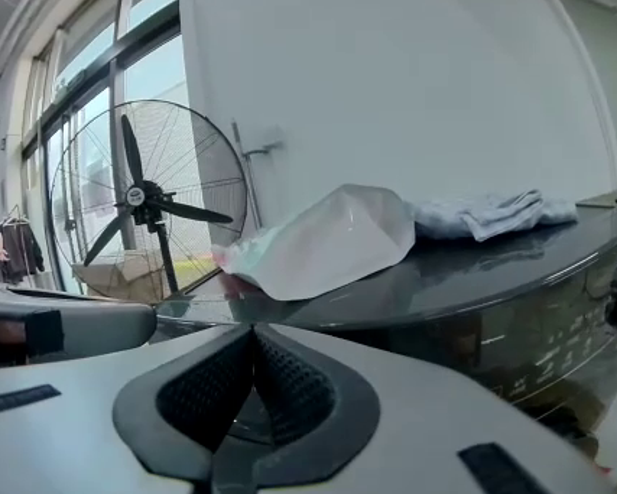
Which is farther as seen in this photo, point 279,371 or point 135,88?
point 135,88

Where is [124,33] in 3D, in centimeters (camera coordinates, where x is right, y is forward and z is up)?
(-143.7, 87.4, 176.8)

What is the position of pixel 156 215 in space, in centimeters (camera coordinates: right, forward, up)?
(-52.9, 64.2, 10.0)

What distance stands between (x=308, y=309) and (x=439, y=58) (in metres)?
1.11

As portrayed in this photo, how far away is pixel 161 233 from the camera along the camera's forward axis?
0.70 meters

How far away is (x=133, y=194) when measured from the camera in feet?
1.78

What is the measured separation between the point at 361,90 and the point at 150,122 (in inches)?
32.86

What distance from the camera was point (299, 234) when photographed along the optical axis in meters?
0.17

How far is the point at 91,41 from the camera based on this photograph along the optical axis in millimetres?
944

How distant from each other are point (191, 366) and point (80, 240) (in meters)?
2.37

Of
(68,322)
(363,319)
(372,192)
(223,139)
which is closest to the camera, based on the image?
(68,322)

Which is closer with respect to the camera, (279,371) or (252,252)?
(279,371)

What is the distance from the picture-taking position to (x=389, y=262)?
0.22 meters

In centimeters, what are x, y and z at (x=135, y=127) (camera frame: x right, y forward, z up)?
(-62.5, 56.4, 43.4)

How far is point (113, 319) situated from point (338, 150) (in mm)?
845

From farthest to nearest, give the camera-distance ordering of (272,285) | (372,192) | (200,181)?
(200,181)
(372,192)
(272,285)

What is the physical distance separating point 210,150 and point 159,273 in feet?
2.52

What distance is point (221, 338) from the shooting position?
0.291ft

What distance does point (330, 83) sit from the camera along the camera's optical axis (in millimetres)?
737

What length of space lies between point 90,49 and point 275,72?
2.43 m

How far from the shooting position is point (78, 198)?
1.24m

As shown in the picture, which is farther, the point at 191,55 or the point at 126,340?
the point at 191,55

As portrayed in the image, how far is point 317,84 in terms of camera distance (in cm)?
74.2
